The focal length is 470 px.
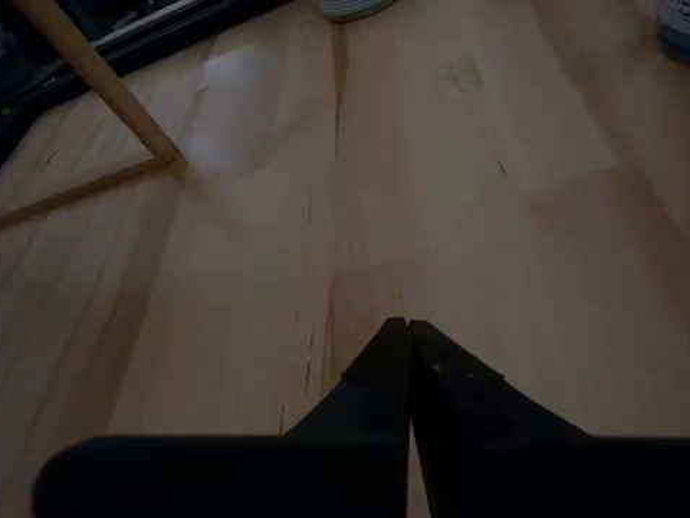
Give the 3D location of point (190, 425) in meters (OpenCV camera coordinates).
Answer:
(-0.064, 0.069, 0.196)

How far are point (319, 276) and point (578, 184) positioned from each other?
12.0 cm

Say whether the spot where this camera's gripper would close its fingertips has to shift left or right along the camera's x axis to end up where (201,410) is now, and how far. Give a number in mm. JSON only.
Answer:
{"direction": "left", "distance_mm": 76}

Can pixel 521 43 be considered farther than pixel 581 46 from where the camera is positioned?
Yes

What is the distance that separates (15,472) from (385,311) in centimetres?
18.6

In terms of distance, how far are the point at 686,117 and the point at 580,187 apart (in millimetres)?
56

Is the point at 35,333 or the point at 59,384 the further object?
the point at 35,333

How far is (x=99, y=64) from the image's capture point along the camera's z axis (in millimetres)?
307

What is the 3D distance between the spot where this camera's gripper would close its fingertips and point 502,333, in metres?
0.068

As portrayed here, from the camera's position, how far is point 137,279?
275 millimetres

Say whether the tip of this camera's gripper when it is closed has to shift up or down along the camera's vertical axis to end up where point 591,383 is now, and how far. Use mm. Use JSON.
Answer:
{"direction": "down", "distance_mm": 19}

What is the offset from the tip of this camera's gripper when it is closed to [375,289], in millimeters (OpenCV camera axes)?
(-3, -7, 91)

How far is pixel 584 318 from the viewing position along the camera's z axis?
0.155 metres

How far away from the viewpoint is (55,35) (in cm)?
28.6

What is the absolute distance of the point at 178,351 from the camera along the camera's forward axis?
225 mm

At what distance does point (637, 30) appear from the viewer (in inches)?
9.26

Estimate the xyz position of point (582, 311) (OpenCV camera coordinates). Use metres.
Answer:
(0.083, 0.018, 0.156)

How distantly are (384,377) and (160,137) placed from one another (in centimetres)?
32.3

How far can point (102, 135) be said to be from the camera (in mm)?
436

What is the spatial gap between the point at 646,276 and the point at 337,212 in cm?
14.2

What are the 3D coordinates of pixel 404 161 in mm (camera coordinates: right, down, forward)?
(32, -51, 245)

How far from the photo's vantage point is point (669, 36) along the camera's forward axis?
207 mm

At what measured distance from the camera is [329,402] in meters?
0.067

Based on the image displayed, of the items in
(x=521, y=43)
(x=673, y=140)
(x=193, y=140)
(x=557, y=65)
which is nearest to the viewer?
(x=673, y=140)

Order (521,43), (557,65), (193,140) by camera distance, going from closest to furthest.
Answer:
1. (557,65)
2. (521,43)
3. (193,140)

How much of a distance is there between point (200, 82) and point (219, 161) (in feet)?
0.474

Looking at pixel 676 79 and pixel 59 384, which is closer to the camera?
pixel 676 79
